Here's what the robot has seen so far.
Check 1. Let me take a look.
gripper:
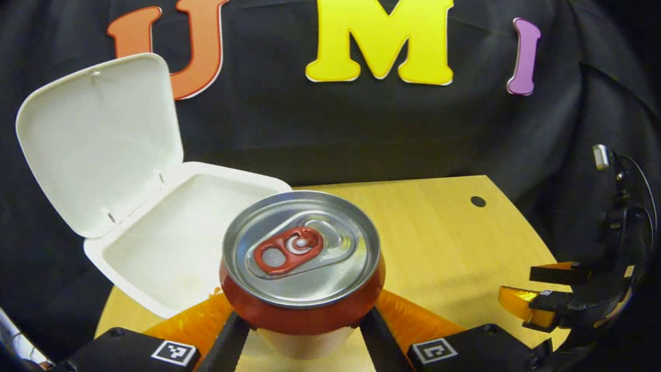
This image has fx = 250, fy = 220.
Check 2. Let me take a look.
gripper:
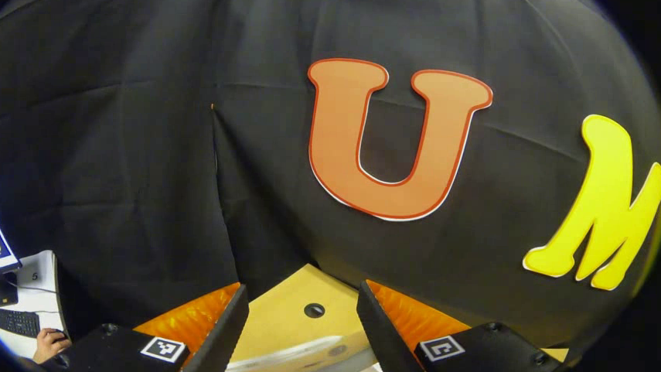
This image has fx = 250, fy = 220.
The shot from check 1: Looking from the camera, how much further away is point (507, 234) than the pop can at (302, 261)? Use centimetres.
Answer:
The depth of point (507, 234) exceeds that of the pop can at (302, 261) by 49.5 centimetres.
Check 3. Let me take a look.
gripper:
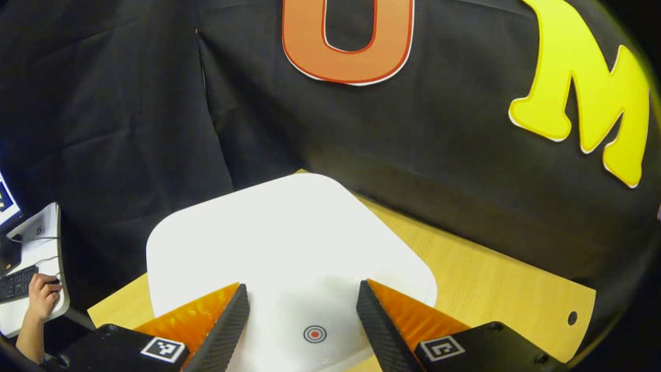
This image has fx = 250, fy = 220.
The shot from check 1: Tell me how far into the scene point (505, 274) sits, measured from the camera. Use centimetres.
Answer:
Relative to the camera, point (505, 274) sits at a depth of 45.7 centimetres.
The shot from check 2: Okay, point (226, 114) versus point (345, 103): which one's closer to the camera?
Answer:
Of point (345, 103) and point (226, 114), the one nearer the lens is point (345, 103).
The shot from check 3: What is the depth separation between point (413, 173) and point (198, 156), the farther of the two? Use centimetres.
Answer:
Relative to point (413, 173), point (198, 156) is further back by 25.2 centimetres.
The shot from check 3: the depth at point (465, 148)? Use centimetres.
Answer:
From where the picture was taken, point (465, 148) is about 35.8 centimetres away.
